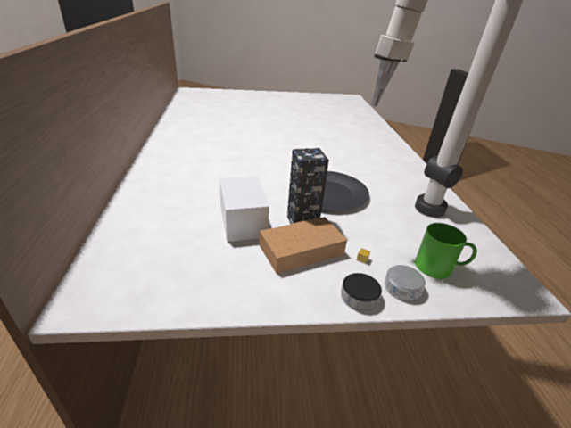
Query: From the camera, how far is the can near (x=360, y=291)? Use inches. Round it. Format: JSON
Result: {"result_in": 29}
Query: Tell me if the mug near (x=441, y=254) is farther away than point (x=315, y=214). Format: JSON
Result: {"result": false}
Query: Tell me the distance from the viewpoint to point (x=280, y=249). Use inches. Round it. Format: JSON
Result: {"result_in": 32}
